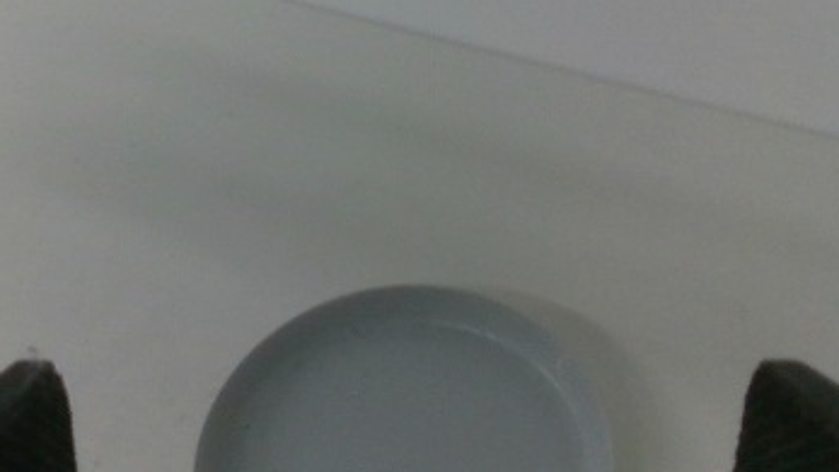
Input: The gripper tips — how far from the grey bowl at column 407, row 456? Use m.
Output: roughly 0.407 meters
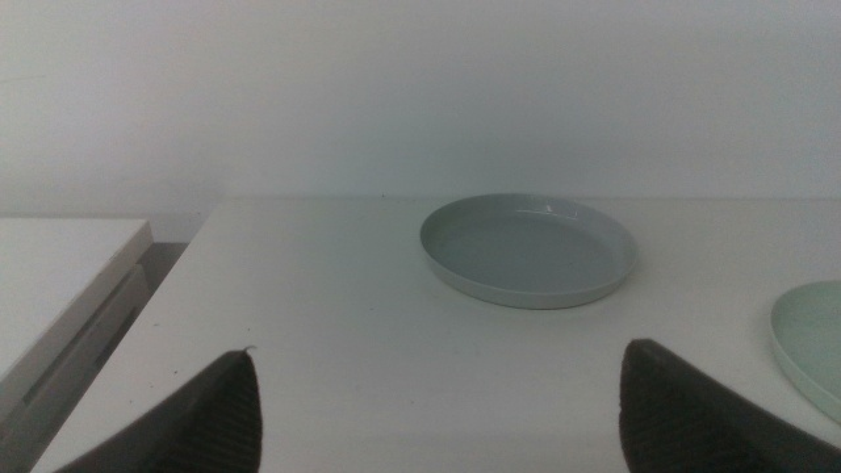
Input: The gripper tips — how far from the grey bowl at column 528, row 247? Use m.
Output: roughly 0.429 meters
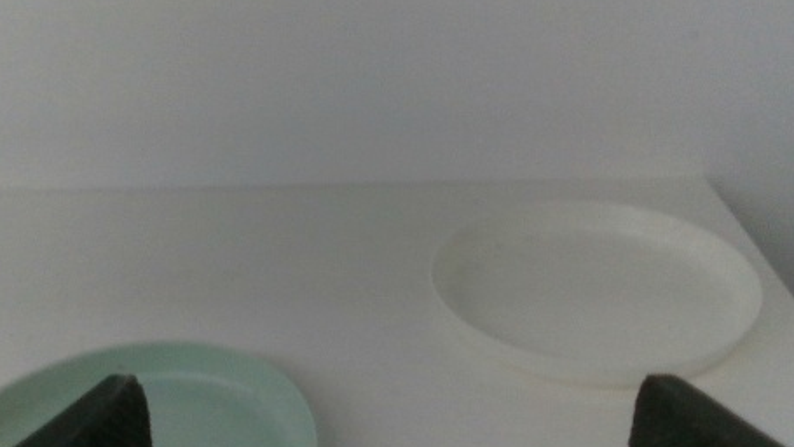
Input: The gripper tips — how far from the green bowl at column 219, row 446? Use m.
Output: roughly 0.286 meters
